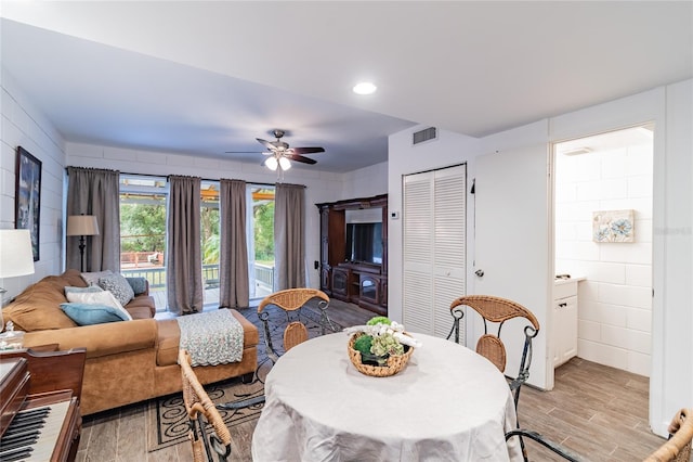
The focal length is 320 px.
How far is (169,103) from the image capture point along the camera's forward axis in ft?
10.6

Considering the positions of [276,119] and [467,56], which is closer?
[467,56]

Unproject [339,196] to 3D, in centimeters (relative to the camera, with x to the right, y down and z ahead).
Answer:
(-16, -77, 720)

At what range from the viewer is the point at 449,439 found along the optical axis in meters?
0.99

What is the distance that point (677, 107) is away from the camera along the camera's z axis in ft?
6.95

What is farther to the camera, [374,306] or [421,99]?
[374,306]

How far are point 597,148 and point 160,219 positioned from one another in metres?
6.27

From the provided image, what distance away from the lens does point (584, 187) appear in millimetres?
3596

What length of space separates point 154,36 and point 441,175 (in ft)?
9.73

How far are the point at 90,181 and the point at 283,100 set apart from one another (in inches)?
140

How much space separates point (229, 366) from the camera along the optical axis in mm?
2730

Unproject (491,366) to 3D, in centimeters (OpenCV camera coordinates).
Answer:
(68, 64, 150)

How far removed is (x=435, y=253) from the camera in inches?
148

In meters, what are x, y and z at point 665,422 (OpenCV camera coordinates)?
(2.15, 1.29, 2.14)

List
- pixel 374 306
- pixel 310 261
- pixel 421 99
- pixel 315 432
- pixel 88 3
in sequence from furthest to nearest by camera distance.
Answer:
pixel 310 261
pixel 374 306
pixel 421 99
pixel 88 3
pixel 315 432

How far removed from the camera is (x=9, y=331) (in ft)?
6.13

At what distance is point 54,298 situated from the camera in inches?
97.0

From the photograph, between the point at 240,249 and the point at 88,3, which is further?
the point at 240,249

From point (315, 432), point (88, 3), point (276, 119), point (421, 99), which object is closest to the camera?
point (315, 432)

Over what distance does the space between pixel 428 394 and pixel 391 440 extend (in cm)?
30

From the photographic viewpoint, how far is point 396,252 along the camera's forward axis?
4281mm

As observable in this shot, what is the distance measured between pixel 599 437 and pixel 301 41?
10.1 ft

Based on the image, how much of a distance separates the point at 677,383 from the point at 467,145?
2.50m
